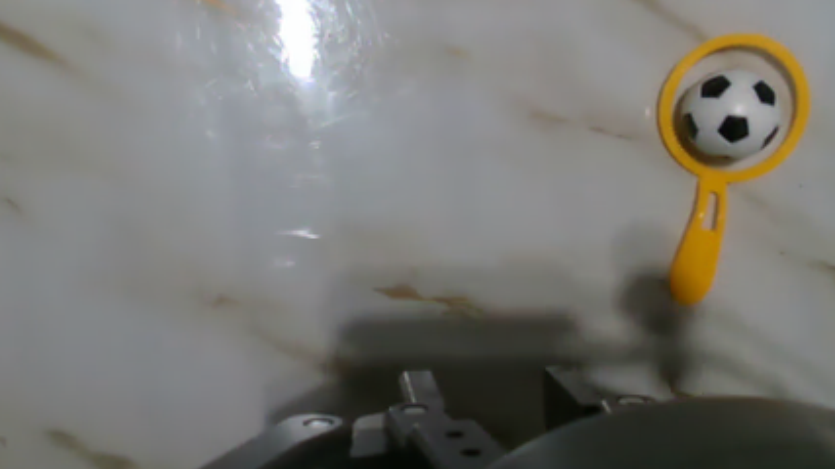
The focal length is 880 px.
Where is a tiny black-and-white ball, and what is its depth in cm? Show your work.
Pixel: (732, 118)
Edge pixels: (716, 76), (743, 157)
Size in the image = √((743 − 716)² + (157 − 76)²) = 85 px
True size ≈ 3.2 cm
Depth = focal length × true size ÷ size in the image = 880 × 3.2 ÷ 85 = 33.1 cm
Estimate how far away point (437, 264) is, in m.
0.363
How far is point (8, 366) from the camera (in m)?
0.361
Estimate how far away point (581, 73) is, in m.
0.361
